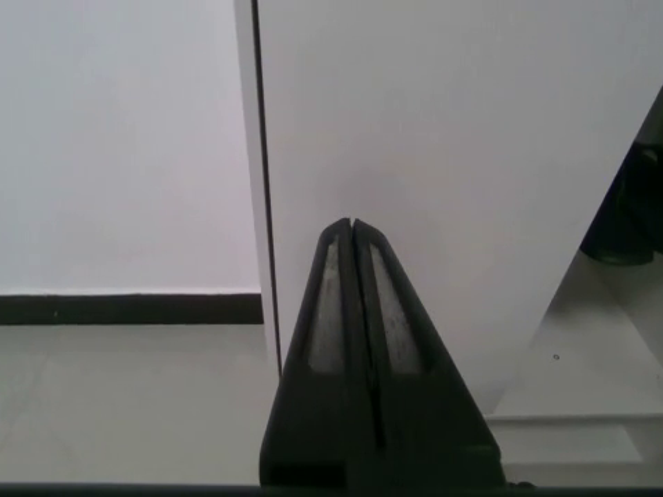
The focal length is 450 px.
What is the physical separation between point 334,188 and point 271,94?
2.56 inches

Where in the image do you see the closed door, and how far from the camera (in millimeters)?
(468,166), 261 millimeters

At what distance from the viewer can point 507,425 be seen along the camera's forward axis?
1.883ft

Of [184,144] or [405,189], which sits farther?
[184,144]

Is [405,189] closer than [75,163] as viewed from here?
Yes

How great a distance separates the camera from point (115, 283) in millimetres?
645

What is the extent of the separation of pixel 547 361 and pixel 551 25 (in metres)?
0.416

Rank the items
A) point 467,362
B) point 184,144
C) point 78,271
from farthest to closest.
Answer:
point 78,271 → point 184,144 → point 467,362

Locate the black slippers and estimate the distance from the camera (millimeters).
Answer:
[655, 207], 413 millimeters

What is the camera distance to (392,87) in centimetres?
22.6

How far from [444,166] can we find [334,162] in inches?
2.46

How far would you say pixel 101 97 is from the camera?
471 millimetres

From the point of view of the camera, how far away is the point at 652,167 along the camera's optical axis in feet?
1.465

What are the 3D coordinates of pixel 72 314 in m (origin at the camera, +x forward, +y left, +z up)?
(0.666, 0.391, -0.099)

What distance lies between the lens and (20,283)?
0.635m

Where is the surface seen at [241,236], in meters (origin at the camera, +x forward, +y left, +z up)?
(0.600, 0.121, 0.015)

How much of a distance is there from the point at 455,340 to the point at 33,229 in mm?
541

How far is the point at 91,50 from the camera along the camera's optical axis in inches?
17.38

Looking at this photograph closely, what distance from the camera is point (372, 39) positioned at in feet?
0.690
